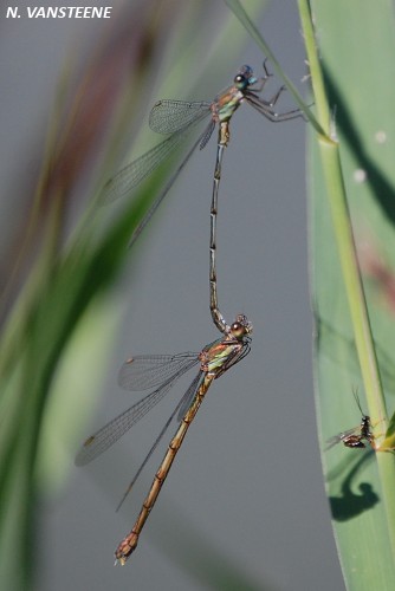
Set the gripper width for the mating damselfly pair: how wide is it?
Answer: Around 29mm, I'd say.
Tell me how long the mating damselfly pair is, end to end.
Answer: close to 76mm
How long does the lower damselfly at (182, 411) measure from end to end?
Answer: Around 41mm long.
Tell me the distance between the camera and the lower damselfly at (182, 411).
Answer: I'd say 171mm.
How far does the camera sit from the mating damselfly pair?
Answer: It's 158mm away.
